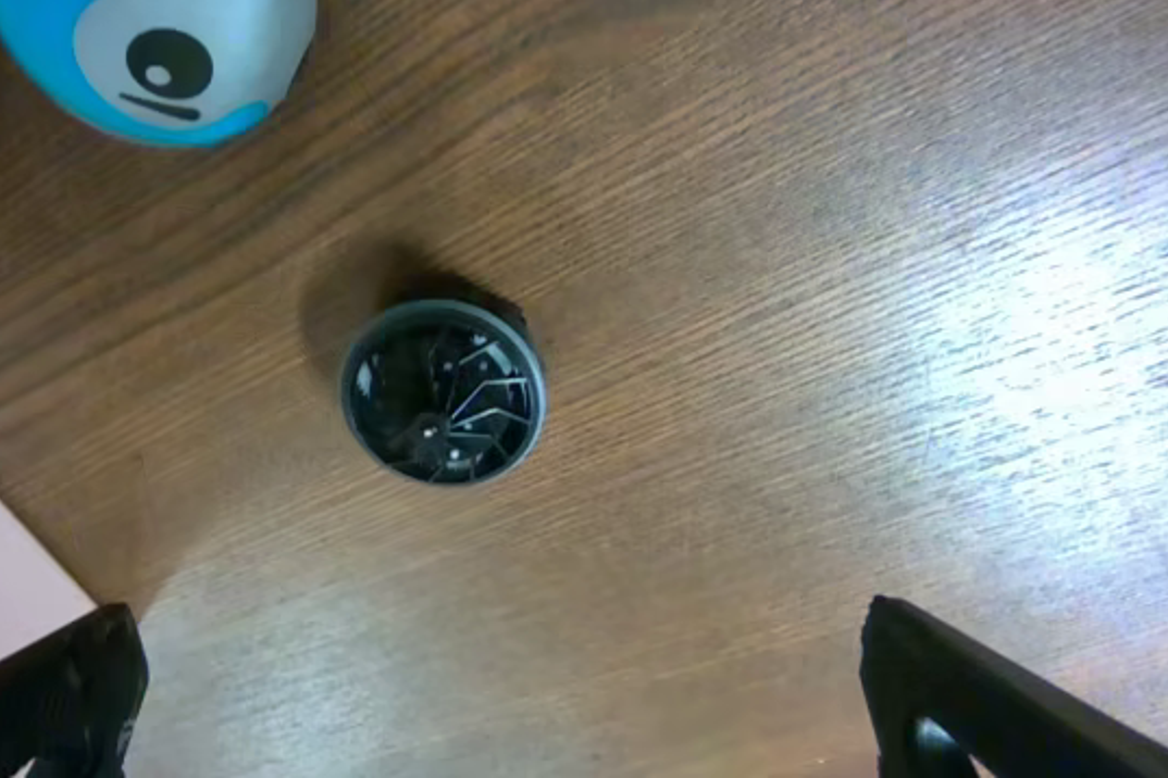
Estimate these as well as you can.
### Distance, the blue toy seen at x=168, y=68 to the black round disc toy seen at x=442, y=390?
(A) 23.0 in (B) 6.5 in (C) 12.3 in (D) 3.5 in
D

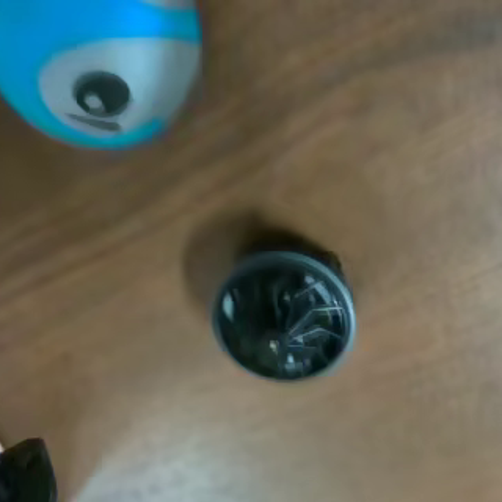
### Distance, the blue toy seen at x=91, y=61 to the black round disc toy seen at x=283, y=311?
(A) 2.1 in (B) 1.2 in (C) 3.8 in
C

